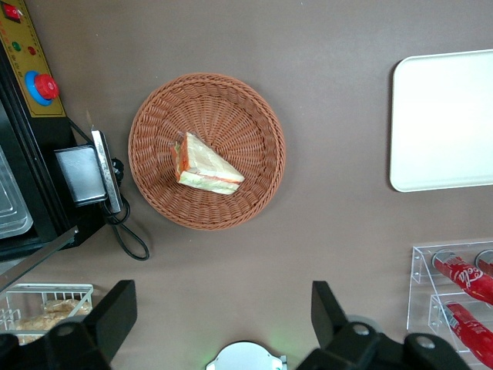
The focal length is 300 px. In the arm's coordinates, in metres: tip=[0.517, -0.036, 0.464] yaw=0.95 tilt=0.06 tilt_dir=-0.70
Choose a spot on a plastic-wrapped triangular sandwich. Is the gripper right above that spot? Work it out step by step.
Plastic-wrapped triangular sandwich: at (201, 169)
Going straight down, the gripper lands at: (242, 164)
Error right in the image: about -0.066 m
Error up in the image: about 0.009 m
Image right, in the arm's axes = (cos(yaw), sin(yaw)) = (cos(0.95), sin(0.95)) = (0.582, 0.813)
Image up, in the arm's axes = (-sin(yaw), cos(yaw)) = (-0.813, 0.582)
Move = error right * image right + error up * image up = -0.066 * (0.582, 0.813) + 0.009 * (-0.813, 0.582) = (-0.046, -0.048) m
Target = tip + move = (0.517, -0.036) + (-0.046, -0.048) = (0.471, -0.084) m
Length of the move = sqrt((-0.046)^2 + (-0.048)^2) = 0.066 m
Lined up (within 0.02 m)? 0.066 >= 0.02, so no
